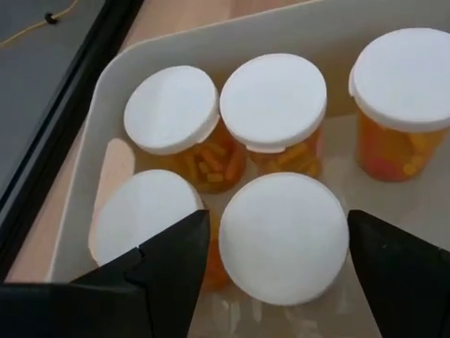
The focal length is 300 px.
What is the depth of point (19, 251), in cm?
20.7
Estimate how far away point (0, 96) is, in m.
1.50
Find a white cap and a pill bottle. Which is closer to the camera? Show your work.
White cap: at (415, 83), depth: about 10.9 cm
Pill bottle: at (274, 93), depth: about 13.1 cm
Depths: 10.9 < 13.1
Answer: white cap
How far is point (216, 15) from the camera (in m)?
0.26
